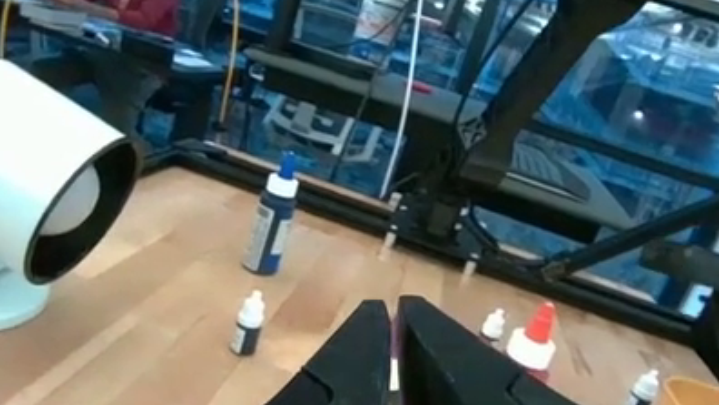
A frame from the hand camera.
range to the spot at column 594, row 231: 41.8 inches
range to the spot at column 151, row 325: 16.6 inches
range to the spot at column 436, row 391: 3.0 inches
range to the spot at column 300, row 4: 49.2 inches
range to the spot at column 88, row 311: 16.3 inches
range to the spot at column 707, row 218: 28.3 inches
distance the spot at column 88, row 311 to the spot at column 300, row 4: 38.3 inches
